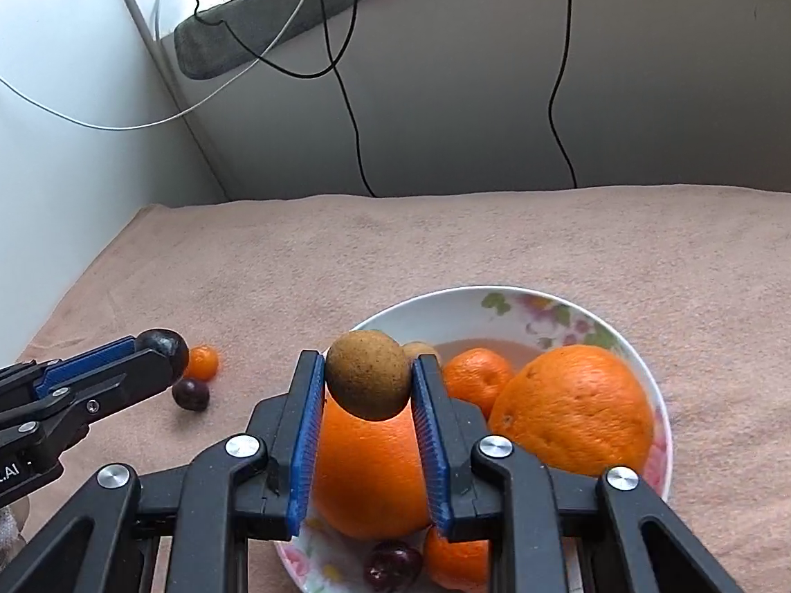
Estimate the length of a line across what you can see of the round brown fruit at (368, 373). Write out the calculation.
Actual span ≈ 2.6 cm
Endpoints: (364, 420), (372, 330)
Apparent span = sqrt((372 - 364)^2 + (420 - 330)^2) = 90 px
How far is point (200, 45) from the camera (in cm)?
46.5
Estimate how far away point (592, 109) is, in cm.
36.4
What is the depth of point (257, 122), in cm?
52.5
